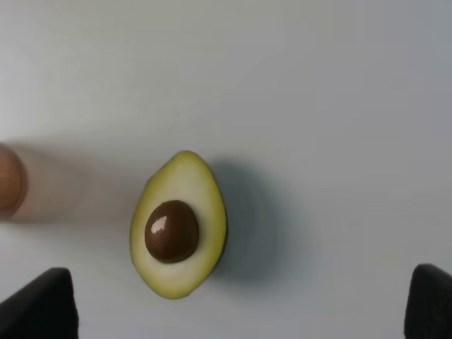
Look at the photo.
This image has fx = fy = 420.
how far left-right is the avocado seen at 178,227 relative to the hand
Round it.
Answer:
For the avocado seen at 178,227: 3 cm to the left.
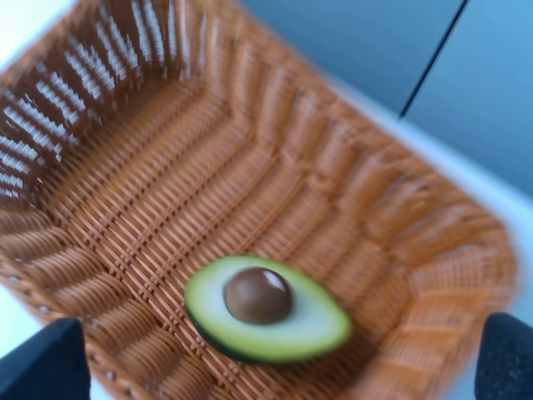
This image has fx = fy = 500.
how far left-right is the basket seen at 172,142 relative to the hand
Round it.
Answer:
For the basket seen at 172,142: 7 cm to the left.
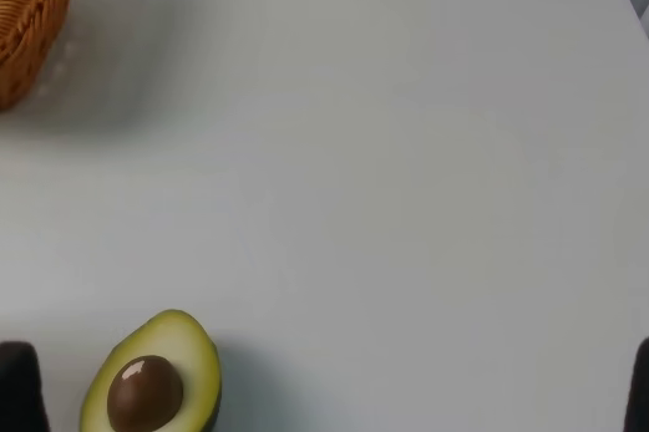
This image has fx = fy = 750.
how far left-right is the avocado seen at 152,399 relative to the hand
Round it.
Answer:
For the avocado seen at 152,399: 7 cm to the left.
